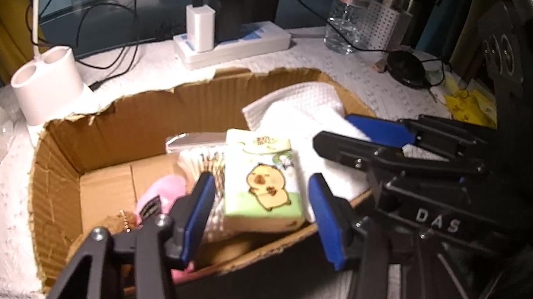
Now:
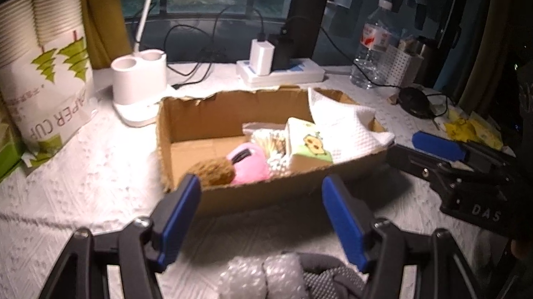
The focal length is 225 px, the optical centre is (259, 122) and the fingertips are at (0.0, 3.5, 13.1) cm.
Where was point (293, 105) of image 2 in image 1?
[243, 97]
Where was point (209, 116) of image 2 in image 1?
[116, 134]
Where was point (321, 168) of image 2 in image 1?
[275, 250]
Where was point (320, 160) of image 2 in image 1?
[279, 219]
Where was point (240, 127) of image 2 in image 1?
[164, 143]
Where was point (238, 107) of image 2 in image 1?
[155, 115]
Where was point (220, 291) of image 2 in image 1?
out of view
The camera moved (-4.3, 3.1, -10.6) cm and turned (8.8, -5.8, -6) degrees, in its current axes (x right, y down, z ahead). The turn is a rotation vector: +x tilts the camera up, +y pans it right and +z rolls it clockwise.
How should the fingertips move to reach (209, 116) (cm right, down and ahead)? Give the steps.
Same point in image 1: (116, 134)
Lens distortion: too large to triangulate
Depth by eye ~ 27.1 cm
Right of the camera = (x - centre x) * depth / focal length = (209 - 259) * 27.1 / 225 = -6.0 cm
Down from the camera = (y - centre y) * depth / focal length = (116 - 122) * 27.1 / 225 = -0.7 cm
From the fingertips = (right, down, depth) - fingertips = (-6.0, -0.7, 27.1) - (0.0, 3.5, 13.1) = (-6.0, -4.2, 14.0) cm
Between the fingers? no
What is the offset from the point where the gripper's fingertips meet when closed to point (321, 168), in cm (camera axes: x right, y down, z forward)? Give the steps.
Same point in image 1: (275, 250)
Lens distortion: noticeable, but triangulation still works here
Without the rotation = (275, 250) rotated by (-8.8, 5.8, 6) degrees = (284, 305)
Shift in y = 305 - 168 = 137 px
Pixels from centre = 305 - 122 = 183 px
Depth = (focal length * move down - pixels from centre * move ahead) / shift = (225 * 3.1 - 183 * (-10.6)) / 137 = (697.5 - (-1939.8)) / 137 = 2637.3 / 137 = 19.3 cm
Right of the camera ~ 5.5 cm
Down from the camera ~ 4.1 cm
From the fingertips = (right, down, depth) - fingertips = (5.5, 4.1, 19.3) - (0.0, 3.5, 13.1) = (5.5, 0.6, 6.2) cm
Between the fingers? no
